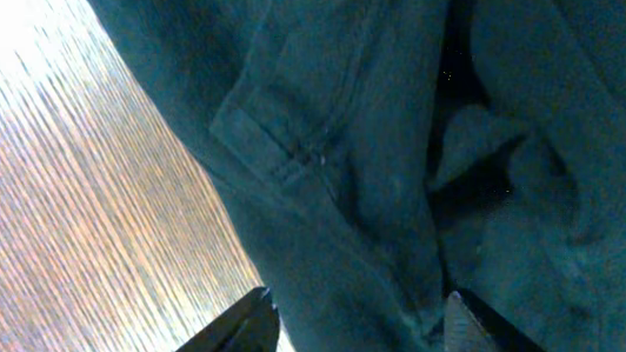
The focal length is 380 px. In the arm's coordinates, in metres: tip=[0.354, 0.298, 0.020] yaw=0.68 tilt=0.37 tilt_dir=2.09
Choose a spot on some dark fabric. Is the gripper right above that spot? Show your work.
Dark fabric: at (466, 110)
Spot straight below the gripper: (355, 281)
Gap right in the picture ≈ 0.032 m
Gap up in the picture ≈ 0.052 m
Picture right, in the arm's axes = (cos(yaw), sin(yaw)) = (cos(0.68), sin(0.68)) = (0.778, 0.629)
Picture up, in the arm's axes = (-sin(yaw), cos(yaw)) = (-0.629, 0.778)
Move = gap right · picture right + gap up · picture up = 0.032 · (0.778, 0.629) + 0.052 · (-0.629, 0.778) = (-0.008, 0.061) m
Target = tip + move = (0.354, 0.298) + (-0.008, 0.061) = (0.346, 0.359) m
Length of the move = √((-0.008)² + 0.061²) = 0.062 m
Lined up (within 0.02 m)? 0.062 ≥ 0.02, so no
